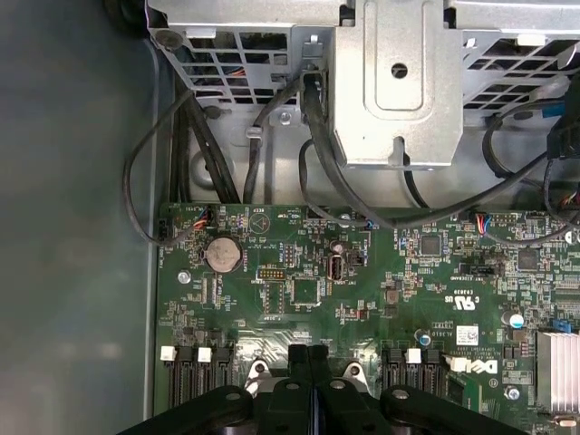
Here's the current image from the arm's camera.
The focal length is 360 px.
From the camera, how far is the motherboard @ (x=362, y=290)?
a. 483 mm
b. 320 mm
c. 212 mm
c.
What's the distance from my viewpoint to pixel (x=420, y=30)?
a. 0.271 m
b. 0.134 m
b.
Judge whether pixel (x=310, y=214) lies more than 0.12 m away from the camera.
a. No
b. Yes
b.
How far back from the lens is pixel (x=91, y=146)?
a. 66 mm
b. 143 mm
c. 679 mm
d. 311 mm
b.
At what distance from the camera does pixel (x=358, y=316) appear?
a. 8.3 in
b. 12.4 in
a.
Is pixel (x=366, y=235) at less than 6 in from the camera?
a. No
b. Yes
a.
